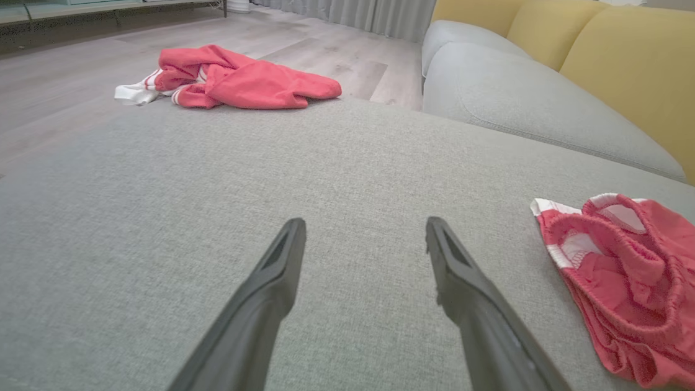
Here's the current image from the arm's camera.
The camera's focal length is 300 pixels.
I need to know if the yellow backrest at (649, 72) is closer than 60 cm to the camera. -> no
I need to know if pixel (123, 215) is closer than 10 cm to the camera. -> no
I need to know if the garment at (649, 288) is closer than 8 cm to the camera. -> no
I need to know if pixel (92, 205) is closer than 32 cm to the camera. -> yes
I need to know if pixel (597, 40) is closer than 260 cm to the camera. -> yes
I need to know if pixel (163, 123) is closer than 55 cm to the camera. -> yes
